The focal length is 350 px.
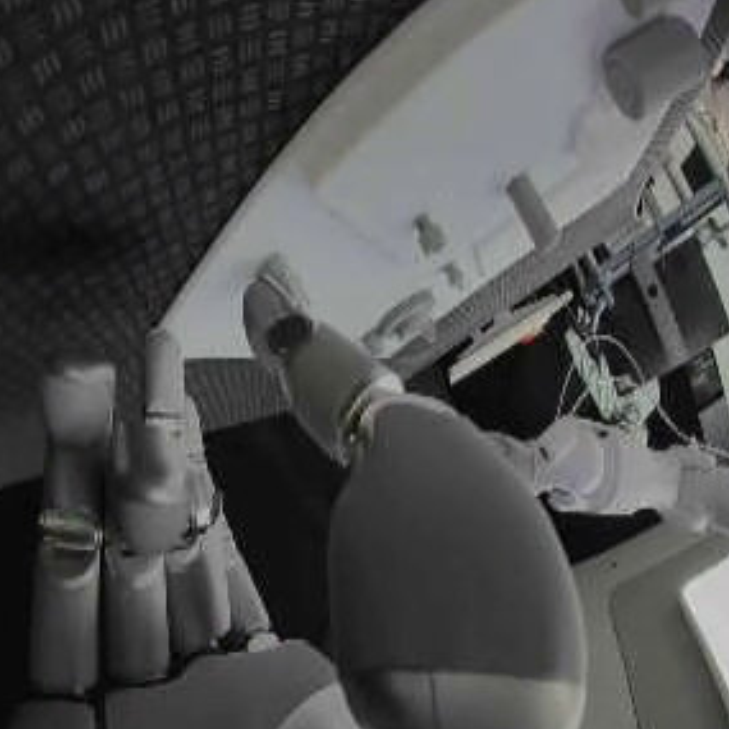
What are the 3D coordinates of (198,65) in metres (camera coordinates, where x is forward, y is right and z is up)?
(0.076, -0.040, 0.068)

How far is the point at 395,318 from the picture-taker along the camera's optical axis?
1.068ft

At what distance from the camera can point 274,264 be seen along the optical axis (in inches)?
6.31

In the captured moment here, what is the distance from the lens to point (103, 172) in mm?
78

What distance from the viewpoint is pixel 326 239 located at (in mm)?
172

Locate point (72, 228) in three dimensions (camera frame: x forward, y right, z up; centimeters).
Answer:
(8.2, -8.9, 4.0)

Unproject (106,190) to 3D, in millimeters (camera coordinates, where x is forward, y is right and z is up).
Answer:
(83, -75, 48)

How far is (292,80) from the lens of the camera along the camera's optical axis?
99 mm

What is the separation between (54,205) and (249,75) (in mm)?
66

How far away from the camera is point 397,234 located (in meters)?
0.179

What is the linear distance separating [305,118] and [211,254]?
5.9 centimetres

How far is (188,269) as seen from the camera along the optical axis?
13.8cm

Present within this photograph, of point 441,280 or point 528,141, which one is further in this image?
point 441,280

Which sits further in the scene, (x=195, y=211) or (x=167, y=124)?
(x=195, y=211)

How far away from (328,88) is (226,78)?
0.124 feet

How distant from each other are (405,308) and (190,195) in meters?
0.233

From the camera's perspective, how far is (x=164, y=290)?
0.137m

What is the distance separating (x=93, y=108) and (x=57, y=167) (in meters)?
0.017

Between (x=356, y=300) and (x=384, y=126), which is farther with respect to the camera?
(x=356, y=300)

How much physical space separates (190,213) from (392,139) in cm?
7.6

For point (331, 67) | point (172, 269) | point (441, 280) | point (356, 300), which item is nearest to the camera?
point (331, 67)

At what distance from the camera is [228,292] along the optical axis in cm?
16.1

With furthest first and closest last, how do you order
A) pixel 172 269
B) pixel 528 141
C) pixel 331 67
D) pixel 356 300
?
pixel 356 300
pixel 528 141
pixel 172 269
pixel 331 67
